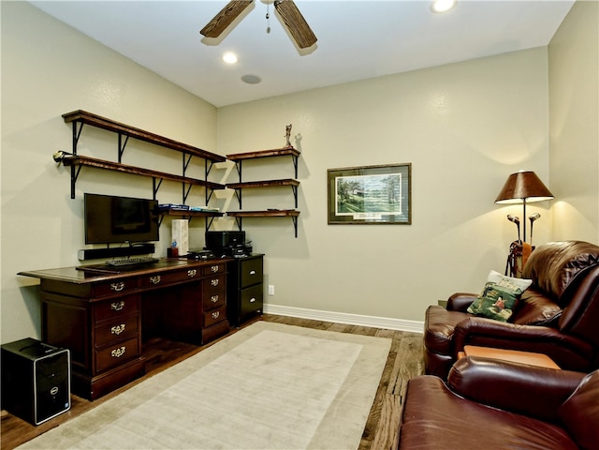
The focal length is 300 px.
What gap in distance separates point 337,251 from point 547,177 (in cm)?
222

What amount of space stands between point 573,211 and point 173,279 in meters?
3.34

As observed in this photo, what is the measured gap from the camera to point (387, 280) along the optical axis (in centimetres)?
347

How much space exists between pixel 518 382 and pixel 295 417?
123 cm

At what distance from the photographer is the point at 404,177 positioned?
3.41m

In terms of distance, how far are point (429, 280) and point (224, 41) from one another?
3184mm

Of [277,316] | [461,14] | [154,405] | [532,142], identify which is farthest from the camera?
[277,316]

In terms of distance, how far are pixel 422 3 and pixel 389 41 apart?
520 millimetres

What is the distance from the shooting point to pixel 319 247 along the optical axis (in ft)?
12.5

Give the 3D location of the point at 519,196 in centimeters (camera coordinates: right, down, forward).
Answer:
(185, -24, 254)

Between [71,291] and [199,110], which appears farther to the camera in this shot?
[199,110]

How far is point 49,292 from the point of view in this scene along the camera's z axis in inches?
86.7

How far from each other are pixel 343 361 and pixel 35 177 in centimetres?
286

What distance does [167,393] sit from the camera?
209cm

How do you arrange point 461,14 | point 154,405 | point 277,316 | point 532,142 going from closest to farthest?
point 154,405 < point 461,14 < point 532,142 < point 277,316

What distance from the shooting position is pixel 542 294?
6.50 feet

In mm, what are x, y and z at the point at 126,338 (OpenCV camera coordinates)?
(-1283, 845, 2246)

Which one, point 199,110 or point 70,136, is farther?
point 199,110

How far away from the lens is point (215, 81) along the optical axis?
3.60 metres

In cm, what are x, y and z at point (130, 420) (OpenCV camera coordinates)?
(-100, 116, 179)

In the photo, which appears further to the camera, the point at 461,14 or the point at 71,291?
the point at 461,14

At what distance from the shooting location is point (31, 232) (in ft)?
7.50

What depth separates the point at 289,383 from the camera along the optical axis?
2215 mm
